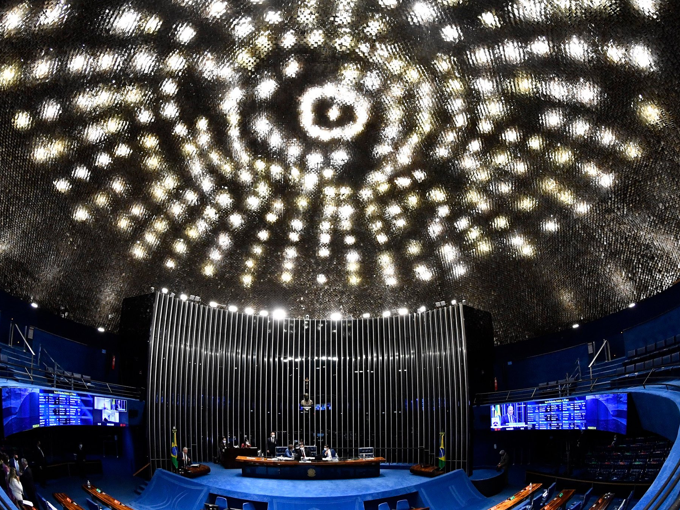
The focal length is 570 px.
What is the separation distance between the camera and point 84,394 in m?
16.3

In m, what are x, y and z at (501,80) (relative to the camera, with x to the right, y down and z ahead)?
(4.57, -4.93, 16.14)

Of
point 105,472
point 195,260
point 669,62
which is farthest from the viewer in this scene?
point 195,260

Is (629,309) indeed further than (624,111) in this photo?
Yes

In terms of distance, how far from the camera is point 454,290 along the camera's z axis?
83.0ft

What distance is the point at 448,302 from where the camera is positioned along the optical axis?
25.7 m

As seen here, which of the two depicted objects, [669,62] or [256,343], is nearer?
[669,62]

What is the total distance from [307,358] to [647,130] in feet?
55.6

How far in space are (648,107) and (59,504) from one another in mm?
17214

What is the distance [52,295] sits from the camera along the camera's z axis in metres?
20.1

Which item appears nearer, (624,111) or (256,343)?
(624,111)

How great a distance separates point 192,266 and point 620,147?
16585 mm

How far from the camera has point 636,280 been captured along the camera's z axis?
19.0 metres

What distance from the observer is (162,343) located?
2231 cm

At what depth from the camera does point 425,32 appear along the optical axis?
15.4 meters

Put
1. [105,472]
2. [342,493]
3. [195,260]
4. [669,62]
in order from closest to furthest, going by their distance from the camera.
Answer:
[669,62]
[342,493]
[105,472]
[195,260]

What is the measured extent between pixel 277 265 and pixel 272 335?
3336 mm

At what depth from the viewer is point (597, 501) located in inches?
510

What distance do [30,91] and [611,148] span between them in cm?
1539

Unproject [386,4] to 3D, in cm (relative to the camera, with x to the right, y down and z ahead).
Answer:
(122, -651, 1491)

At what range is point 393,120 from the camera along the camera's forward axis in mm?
18978

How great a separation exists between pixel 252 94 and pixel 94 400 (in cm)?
1035

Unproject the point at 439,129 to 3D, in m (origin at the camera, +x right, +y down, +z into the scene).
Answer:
(3.25, -4.08, 18.64)
